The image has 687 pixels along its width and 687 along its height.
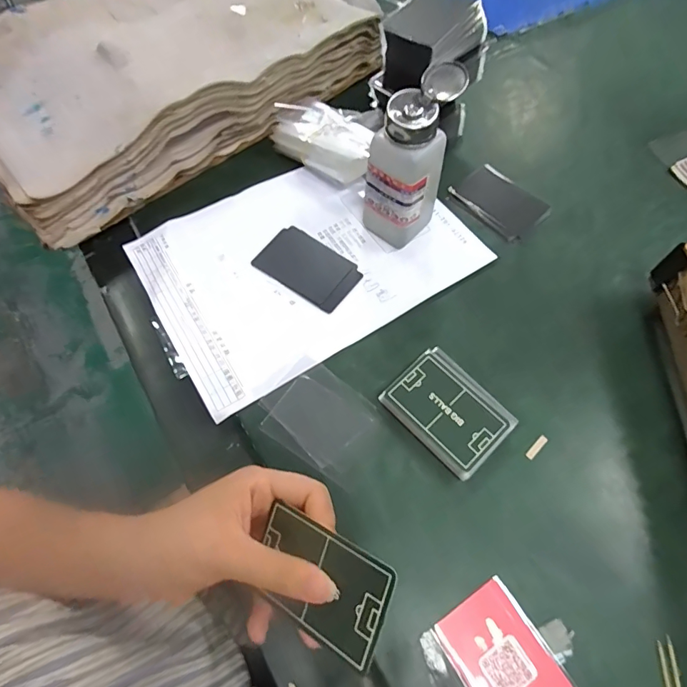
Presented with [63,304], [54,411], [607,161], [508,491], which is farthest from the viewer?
[63,304]

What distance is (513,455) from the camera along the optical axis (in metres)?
0.338

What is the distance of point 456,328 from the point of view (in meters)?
0.385

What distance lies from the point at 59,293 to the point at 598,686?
1.531 m

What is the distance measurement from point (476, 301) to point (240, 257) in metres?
0.226

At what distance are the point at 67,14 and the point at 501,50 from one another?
0.519 metres

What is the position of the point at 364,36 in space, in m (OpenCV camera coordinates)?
(0.024, -0.351, 0.500)

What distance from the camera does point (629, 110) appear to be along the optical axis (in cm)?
52.2

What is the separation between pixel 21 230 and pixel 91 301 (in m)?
0.426

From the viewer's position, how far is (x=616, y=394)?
0.359 m

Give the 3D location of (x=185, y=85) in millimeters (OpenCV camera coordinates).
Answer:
(-150, -245, 415)

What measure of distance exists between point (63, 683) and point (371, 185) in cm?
39.2

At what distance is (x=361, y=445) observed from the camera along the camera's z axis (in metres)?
0.338

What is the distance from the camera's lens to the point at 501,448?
0.341 meters

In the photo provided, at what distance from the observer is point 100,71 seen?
1.398 ft

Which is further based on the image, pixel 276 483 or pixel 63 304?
pixel 63 304

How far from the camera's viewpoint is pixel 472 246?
1.392 ft

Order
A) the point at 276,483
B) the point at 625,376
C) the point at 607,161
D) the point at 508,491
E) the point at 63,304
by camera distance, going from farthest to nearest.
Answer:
the point at 63,304 > the point at 607,161 > the point at 625,376 > the point at 508,491 > the point at 276,483

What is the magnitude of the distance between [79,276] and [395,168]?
1.342m

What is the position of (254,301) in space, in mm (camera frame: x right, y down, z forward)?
(-81, -38, 401)

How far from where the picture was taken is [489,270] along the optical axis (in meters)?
0.411

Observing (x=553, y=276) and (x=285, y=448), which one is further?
(x=553, y=276)
